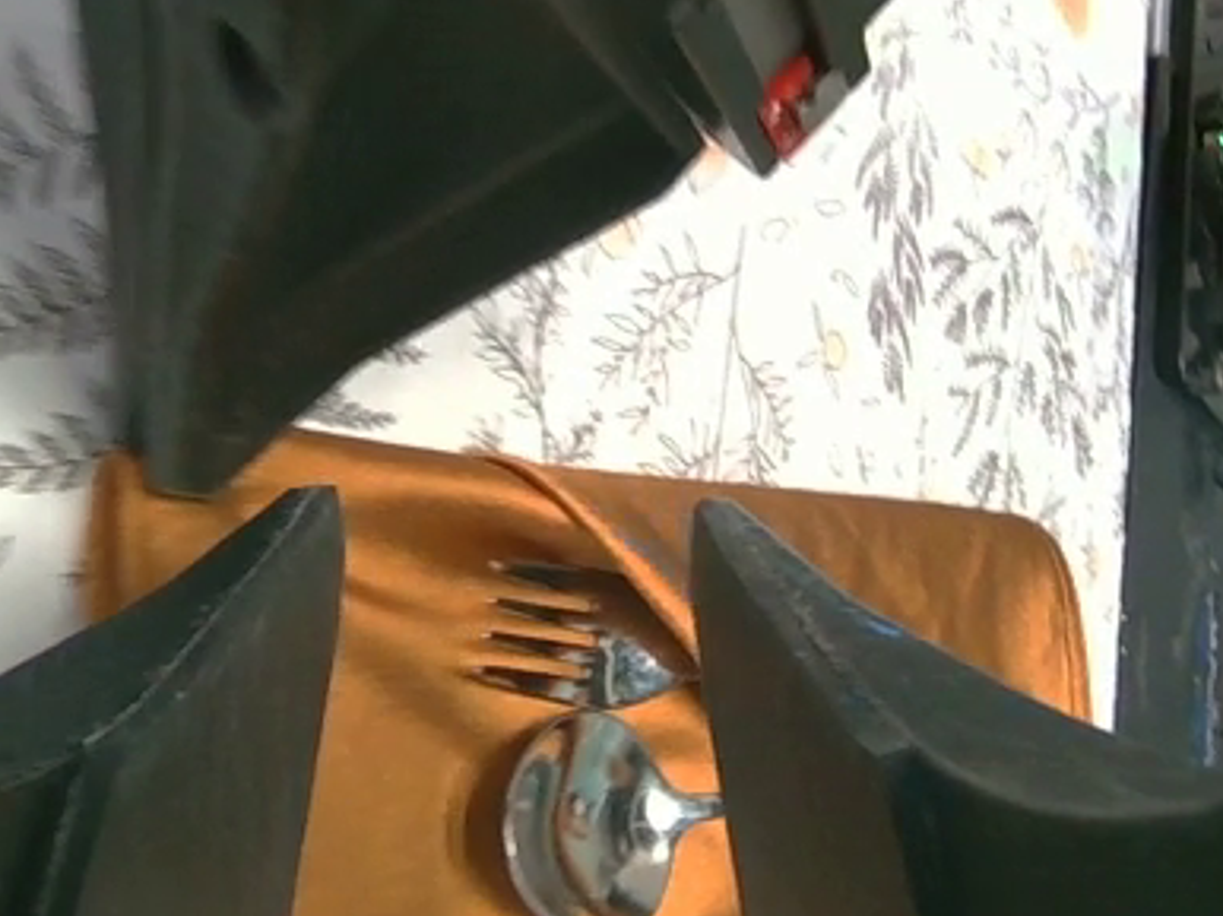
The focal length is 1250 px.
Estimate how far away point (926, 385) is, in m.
0.321
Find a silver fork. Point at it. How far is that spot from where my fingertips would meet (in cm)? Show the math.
Where the fingertips would meet: at (511, 523), depth ~ 14.9 cm
Silver fork: at (606, 670), depth ~ 21.0 cm
Forward = object depth - fingertip depth = 21.0 - 14.9 = 6.1 cm
Right of the fingertips ~ 1.5 cm
Down from the fingertips ~ 3.2 cm
Total distance = sqrt(forward**2 + right**2 + down**2) = sqrt(6.1**2 + 1.5**2 + 3.2**2) = 7.0 cm
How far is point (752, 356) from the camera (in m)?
0.270
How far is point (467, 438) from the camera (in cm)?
21.3
